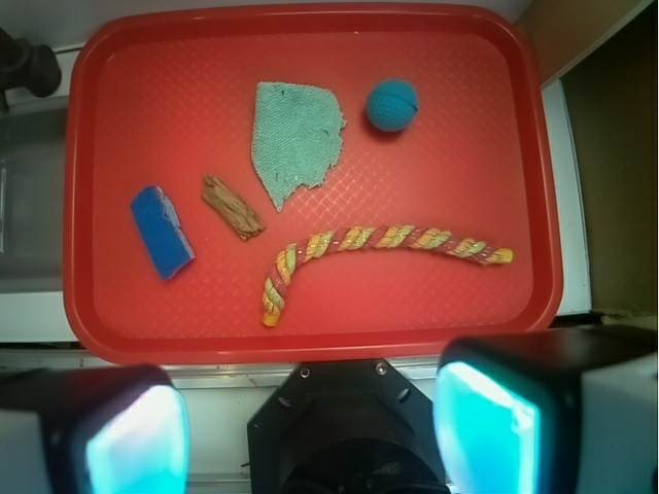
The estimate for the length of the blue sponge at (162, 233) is 7.0 cm.
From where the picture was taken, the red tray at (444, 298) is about 27.0 cm away.
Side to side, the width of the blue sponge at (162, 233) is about 3.0 cm.
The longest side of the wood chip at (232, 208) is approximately 6.1 cm.
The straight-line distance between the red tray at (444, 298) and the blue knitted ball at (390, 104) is 15.7 cm.
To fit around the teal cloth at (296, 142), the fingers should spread 7.3 cm.
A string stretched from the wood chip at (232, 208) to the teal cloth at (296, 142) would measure 7.4 cm.
